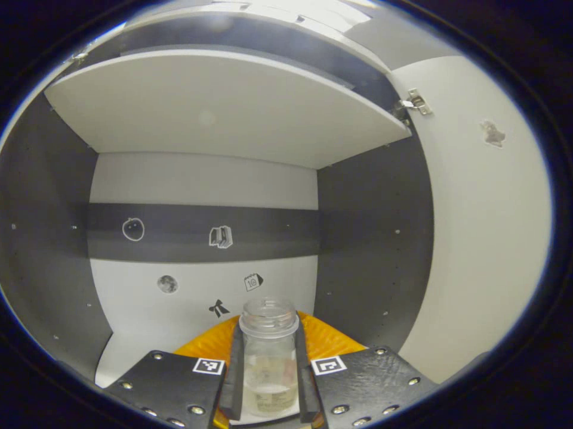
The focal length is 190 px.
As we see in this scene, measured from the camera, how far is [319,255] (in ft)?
1.476

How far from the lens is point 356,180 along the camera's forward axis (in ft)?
1.194

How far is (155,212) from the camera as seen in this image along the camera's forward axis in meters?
0.287

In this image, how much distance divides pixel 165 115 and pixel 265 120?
146 millimetres

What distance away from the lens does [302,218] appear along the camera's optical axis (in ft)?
1.433

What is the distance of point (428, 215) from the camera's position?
230 mm

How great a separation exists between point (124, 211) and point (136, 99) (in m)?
0.229

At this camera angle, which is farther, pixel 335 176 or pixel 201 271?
pixel 335 176

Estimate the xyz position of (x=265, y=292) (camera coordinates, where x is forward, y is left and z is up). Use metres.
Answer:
(0.380, 0.042, -0.191)

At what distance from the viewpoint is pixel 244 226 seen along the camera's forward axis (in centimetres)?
36.9

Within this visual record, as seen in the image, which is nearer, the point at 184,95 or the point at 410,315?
the point at 184,95

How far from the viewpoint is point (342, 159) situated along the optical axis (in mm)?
398

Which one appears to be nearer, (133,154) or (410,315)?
(410,315)

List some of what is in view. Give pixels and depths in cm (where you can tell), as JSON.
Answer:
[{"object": "small clear glass bottle", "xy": [268, 357]}, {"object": "white shelf board", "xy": [225, 107], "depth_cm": 20.4}, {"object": "white-and-grey cabinet", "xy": [207, 179], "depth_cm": 34.1}, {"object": "white bottom shelf", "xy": [135, 352]}, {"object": "hinge", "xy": [413, 102]}]

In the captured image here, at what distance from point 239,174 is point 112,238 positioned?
295 millimetres

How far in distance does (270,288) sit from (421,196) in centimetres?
35.5

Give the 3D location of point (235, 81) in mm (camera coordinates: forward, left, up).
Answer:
(155, 50, 166)

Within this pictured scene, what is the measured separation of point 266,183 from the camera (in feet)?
1.316
